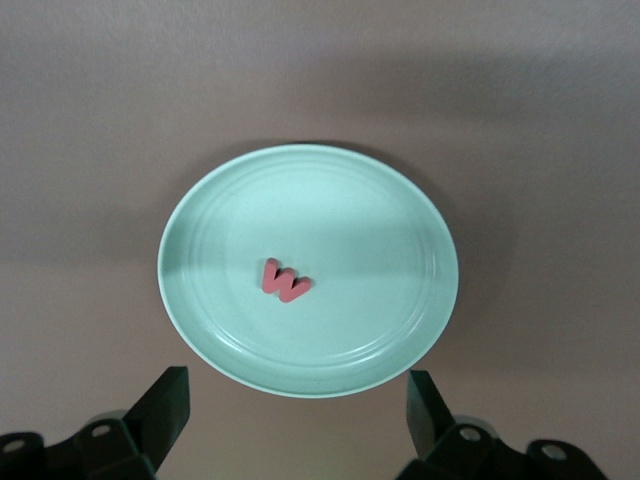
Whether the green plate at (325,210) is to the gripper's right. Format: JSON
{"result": true}
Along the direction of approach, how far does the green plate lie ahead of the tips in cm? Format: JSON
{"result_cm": 9.9}
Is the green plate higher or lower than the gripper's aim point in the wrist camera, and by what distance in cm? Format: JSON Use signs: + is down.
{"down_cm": -7.6}
